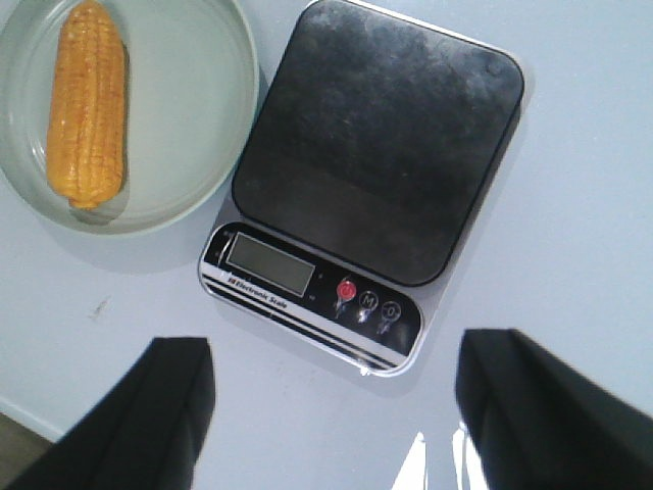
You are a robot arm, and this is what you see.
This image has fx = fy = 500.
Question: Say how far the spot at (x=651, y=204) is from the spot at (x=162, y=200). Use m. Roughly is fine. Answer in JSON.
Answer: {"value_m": 0.31}

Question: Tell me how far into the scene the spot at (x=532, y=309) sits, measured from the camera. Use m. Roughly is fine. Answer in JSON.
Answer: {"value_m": 0.31}

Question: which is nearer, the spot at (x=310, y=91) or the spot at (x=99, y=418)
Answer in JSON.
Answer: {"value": "spot at (x=99, y=418)"}

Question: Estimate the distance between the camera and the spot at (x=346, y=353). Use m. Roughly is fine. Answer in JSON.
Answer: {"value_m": 0.30}

